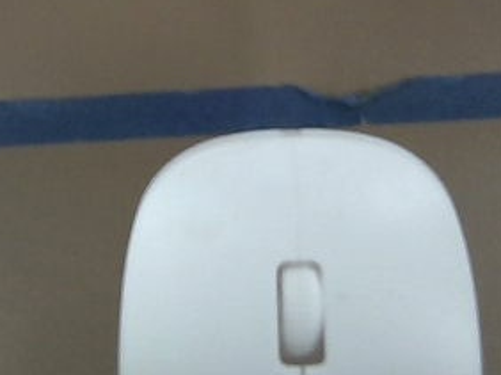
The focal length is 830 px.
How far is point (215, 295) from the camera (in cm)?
12.6
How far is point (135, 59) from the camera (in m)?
0.178
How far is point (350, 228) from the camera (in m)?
0.128
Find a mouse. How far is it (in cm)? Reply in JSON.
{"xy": [299, 345], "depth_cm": 12.5}
